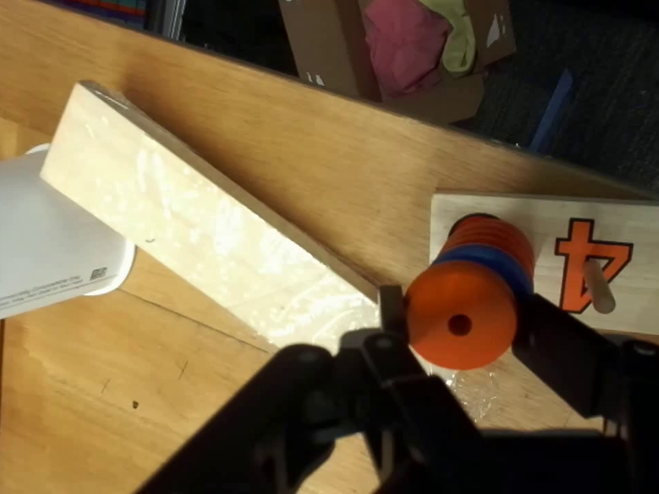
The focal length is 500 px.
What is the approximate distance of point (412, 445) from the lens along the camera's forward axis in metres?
0.085

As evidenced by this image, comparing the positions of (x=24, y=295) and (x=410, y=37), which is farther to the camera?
(x=410, y=37)

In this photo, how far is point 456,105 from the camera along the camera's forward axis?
822mm

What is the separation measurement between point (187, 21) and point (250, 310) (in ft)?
3.436

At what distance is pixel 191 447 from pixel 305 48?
34.64 inches

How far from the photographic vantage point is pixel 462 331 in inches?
6.14

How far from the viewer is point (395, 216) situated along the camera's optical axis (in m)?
0.232

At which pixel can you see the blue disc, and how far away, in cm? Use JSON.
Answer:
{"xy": [489, 259], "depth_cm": 16.4}

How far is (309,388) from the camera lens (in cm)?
10.8

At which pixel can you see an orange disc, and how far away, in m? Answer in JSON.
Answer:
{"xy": [463, 291], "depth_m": 0.151}

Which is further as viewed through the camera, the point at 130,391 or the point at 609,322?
the point at 130,391

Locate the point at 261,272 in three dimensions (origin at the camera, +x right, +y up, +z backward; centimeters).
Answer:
(-3.1, -1.2, -23.8)

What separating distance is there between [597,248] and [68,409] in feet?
1.125

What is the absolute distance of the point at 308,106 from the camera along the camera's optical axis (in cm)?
23.4

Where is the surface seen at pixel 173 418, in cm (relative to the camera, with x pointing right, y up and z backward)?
(-9.6, -10.7, -32.3)

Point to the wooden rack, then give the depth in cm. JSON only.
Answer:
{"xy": [651, 214], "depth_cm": 18.3}

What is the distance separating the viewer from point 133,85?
0.865 feet

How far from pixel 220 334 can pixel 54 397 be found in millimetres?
149

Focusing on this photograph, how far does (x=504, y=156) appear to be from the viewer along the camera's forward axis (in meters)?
0.207

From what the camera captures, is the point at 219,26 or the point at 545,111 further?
the point at 219,26
